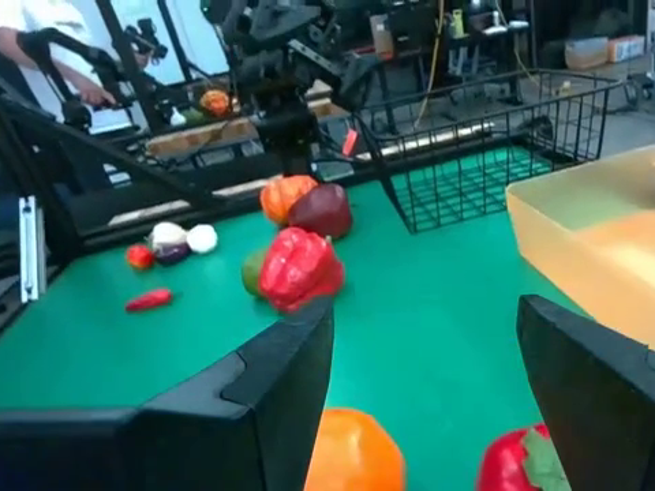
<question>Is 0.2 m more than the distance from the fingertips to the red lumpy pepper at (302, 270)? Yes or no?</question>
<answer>No</answer>
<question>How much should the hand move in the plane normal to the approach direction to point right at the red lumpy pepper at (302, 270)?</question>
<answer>Left: 0.093 m, down: 0.107 m</answer>
